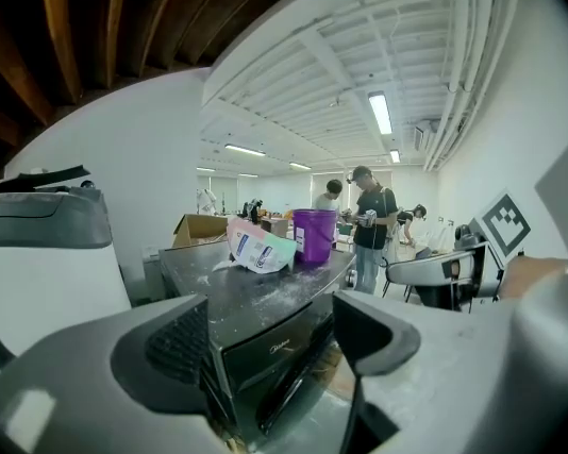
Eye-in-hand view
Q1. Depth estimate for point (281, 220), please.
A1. 4.7 metres or so.

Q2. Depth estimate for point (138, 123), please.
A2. 0.9 metres or so.

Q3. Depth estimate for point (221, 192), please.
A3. 4.5 metres or so.

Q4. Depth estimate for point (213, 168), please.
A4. 4.1 metres or so.

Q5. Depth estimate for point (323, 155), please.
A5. 4.4 metres or so.

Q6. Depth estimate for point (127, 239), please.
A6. 1.0 metres or so.

